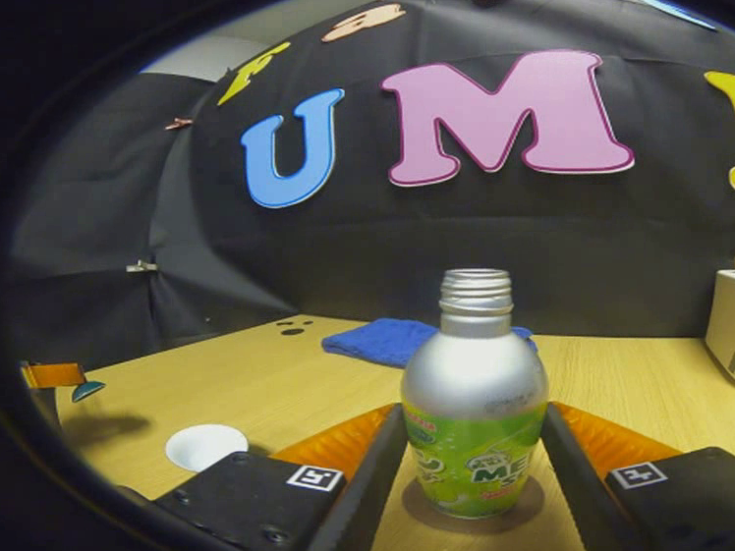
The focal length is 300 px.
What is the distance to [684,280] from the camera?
0.239m

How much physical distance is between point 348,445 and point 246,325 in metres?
0.708

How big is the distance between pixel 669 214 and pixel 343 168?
1.742 feet

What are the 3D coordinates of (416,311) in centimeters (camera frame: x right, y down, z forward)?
(8.7, 7.4, 52.7)

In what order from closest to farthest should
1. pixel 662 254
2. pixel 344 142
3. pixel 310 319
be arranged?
pixel 662 254, pixel 344 142, pixel 310 319

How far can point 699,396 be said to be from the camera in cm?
12.1

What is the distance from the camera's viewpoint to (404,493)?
5.81 inches

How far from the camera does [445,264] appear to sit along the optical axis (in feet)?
1.524

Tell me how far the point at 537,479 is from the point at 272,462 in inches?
6.88

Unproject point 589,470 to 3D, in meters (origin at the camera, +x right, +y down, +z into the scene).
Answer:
(0.063, 0.071, 0.053)

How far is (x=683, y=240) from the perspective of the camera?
0.749 ft

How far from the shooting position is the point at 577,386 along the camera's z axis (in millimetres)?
232

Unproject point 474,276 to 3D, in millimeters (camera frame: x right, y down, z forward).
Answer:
(41, 0, 111)

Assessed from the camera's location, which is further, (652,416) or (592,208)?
(592,208)

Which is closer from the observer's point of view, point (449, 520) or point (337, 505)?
point (337, 505)

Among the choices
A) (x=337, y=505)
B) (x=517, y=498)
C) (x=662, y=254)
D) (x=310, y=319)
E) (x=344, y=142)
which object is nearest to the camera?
(x=337, y=505)

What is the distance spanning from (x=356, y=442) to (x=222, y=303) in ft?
2.447

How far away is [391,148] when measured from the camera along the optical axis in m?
0.446

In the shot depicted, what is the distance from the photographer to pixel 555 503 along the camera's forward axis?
0.326ft

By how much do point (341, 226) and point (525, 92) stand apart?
0.403m

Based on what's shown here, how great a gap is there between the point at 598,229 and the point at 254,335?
2.188 ft

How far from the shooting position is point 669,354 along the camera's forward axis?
22.2cm

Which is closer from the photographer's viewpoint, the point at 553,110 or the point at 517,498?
the point at 517,498
